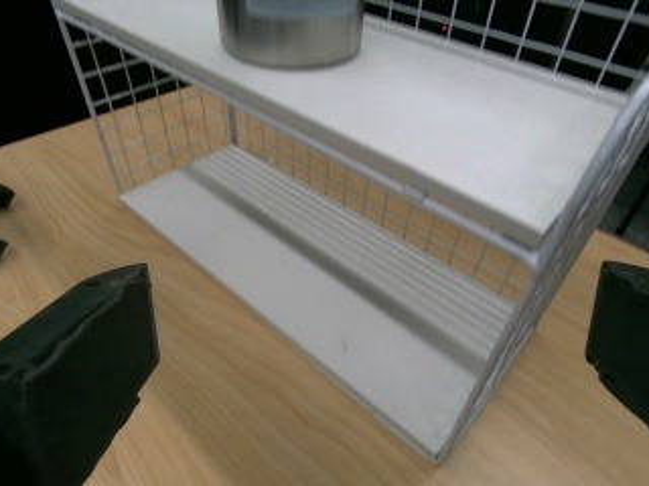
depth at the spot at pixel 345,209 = 451 mm
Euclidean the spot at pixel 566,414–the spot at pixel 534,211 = 219 mm
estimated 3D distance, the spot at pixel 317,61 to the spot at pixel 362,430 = 237 mm
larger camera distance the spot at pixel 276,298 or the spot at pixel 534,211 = the spot at pixel 276,298
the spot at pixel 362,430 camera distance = 298 mm
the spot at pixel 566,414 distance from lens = 312 mm
